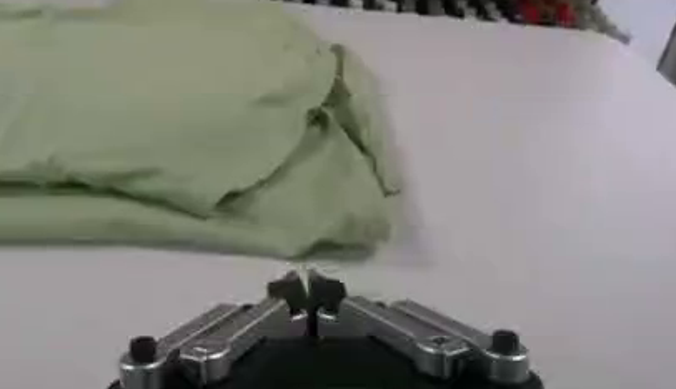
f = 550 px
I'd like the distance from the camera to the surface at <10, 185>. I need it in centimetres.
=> Roughly 29.3 centimetres from the viewpoint.
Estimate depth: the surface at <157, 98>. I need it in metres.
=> Maybe 0.378 metres.
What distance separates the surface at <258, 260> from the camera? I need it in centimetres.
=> The surface at <258, 260> sits about 27.4 centimetres away.
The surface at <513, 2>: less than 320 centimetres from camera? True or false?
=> True.
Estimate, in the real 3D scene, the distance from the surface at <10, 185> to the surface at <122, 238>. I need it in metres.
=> I get 0.080 metres.
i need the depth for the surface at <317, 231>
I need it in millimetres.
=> 287 millimetres or so.
